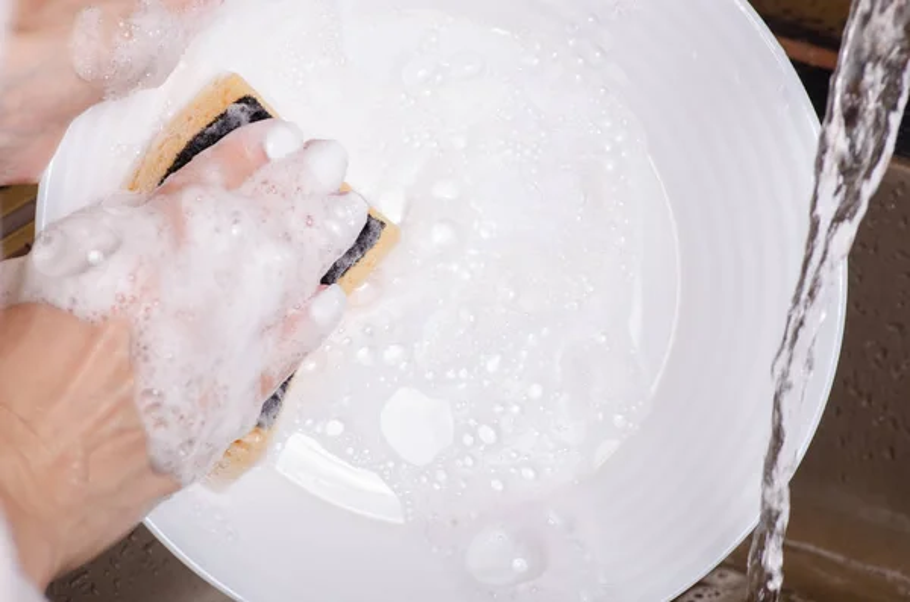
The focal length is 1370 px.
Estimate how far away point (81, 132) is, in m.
0.453
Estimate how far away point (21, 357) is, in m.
0.423
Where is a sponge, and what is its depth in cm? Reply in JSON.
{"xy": [207, 134], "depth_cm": 46.2}
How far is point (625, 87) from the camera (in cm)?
46.3
